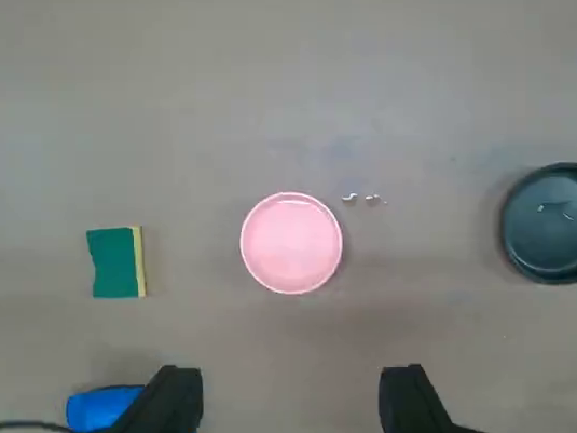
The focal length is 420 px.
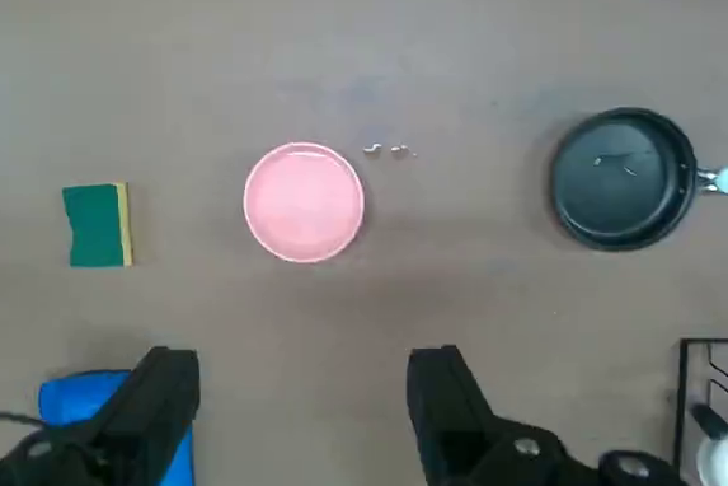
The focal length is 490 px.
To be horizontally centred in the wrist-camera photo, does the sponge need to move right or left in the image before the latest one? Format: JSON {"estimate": "right"}
